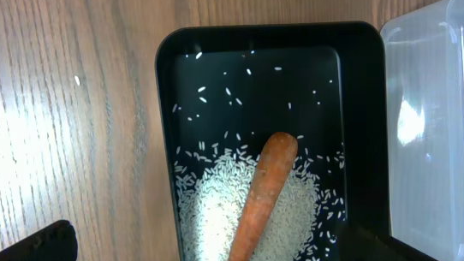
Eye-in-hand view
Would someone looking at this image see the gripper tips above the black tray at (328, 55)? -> No
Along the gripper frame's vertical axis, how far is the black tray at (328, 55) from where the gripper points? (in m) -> 0.026 metres up
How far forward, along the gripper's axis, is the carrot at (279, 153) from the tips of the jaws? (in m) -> 0.123 metres
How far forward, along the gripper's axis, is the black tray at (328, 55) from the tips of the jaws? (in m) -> 0.192 metres
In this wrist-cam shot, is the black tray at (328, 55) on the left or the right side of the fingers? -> Right
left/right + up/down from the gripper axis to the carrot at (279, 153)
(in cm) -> 6.1 centimetres right, 3.8 centimetres down
